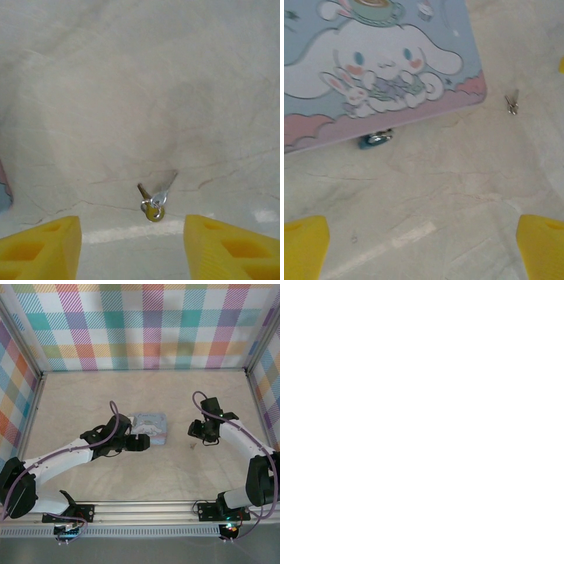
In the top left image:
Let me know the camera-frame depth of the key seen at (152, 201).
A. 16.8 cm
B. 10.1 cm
A
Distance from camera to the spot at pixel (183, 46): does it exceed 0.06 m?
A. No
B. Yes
B
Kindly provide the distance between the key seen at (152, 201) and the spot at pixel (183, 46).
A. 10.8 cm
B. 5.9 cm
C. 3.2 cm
A
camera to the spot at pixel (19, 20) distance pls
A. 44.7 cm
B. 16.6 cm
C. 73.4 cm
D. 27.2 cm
B
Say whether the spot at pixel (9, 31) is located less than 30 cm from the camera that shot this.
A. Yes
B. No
A
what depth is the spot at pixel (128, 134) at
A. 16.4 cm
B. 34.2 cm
A
